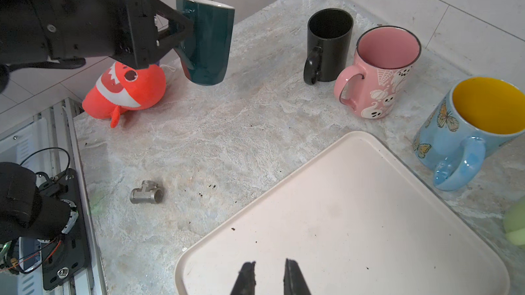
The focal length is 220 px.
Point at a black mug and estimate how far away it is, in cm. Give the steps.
Location: (331, 23)
Opposite edges: (307, 45), (348, 48)
Apparent size = √((348 - 307)² + (48 - 45)²) = 41 px
Actual size ≈ 7.4 cm
Depth = focal length · actual size / apparent size = 220 · 7.4 / 41 = 39.7 cm
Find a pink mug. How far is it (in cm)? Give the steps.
Location: (388, 49)
Opposite edges: (354, 57), (404, 84)
Apparent size = √((404 - 354)² + (84 - 57)²) = 57 px
Actual size ≈ 8.5 cm
Depth = focal length · actual size / apparent size = 220 · 8.5 / 57 = 32.8 cm
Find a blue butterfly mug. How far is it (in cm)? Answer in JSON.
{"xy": [484, 113], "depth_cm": 29.8}
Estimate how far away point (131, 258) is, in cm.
36.0
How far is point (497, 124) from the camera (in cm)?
28.7
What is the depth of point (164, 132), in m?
0.466
